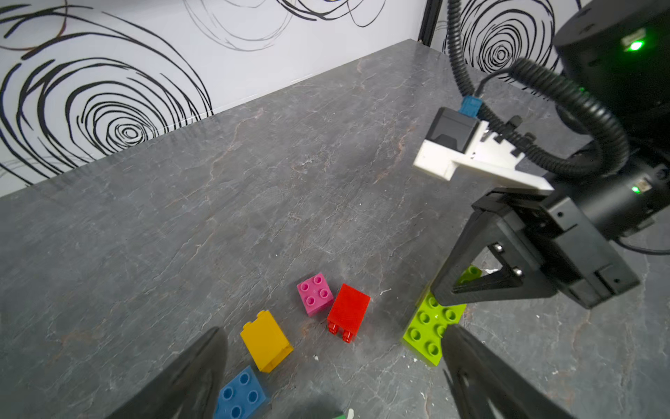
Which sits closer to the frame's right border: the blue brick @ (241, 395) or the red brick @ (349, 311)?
the red brick

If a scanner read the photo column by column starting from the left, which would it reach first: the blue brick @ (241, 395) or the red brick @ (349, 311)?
the blue brick

